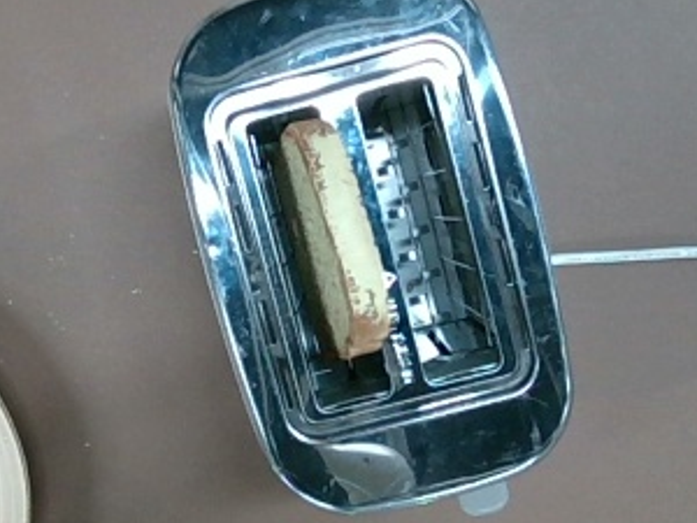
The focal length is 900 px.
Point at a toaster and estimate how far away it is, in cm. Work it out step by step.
Location: (379, 54)
Endpoints: (212, 293), (538, 208)
Size in pixels = √((538 - 212)² + (293 - 208)²) = 337 px
Physical size ≈ 15.5 cm
Distance from the camera = focal length × physical size / size in pixels = 900 × 15.5 / 337 = 41.4 cm
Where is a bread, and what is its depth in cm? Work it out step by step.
Location: (342, 280)
Endpoints: (304, 122), (362, 354)
Size in pixels = √((362 - 304)² + (354 - 122)²) = 239 px
Physical size ≈ 10.6 cm
Distance from the camera = focal length × physical size / size in pixels = 900 × 10.6 / 239 = 39.9 cm
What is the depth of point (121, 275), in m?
0.602
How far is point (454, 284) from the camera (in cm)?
47.7
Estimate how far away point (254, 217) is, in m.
0.414
